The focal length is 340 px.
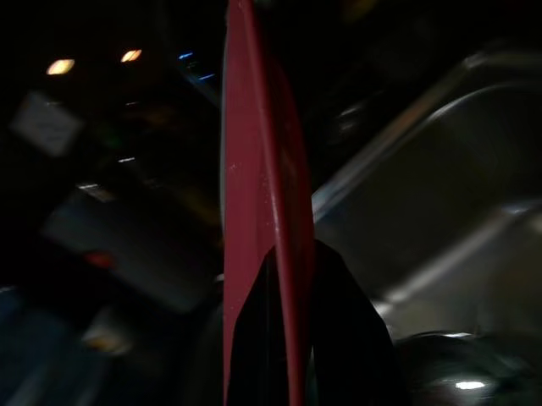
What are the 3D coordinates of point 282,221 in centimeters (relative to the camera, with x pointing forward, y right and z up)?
(6.9, 0.3, -0.5)

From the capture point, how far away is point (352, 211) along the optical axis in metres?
0.460

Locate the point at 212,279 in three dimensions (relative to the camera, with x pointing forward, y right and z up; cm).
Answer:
(52.3, -8.5, -12.8)

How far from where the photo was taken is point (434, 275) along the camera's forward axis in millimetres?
459

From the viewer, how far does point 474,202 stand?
438 mm

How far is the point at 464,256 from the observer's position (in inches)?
17.45

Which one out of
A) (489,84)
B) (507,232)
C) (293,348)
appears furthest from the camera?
(507,232)

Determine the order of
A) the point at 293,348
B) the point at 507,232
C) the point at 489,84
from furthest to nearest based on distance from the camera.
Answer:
the point at 507,232 → the point at 489,84 → the point at 293,348

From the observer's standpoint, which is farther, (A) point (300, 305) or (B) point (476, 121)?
(B) point (476, 121)

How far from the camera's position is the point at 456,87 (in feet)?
1.276

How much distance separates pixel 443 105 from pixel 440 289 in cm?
23.7

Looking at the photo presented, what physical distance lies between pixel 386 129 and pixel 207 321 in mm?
379

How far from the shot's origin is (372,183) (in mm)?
445

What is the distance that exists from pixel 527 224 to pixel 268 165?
1.521 feet

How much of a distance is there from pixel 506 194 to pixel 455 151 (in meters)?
0.086

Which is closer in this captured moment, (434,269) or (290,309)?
(290,309)

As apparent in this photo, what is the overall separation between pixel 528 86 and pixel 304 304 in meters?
0.359

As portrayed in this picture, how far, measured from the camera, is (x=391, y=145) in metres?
0.426

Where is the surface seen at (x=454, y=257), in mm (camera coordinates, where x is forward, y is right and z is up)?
(452, 249, -82)

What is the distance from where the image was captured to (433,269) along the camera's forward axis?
0.464 m

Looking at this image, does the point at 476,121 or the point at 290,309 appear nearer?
the point at 290,309

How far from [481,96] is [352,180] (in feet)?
0.560

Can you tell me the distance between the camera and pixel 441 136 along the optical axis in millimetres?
408
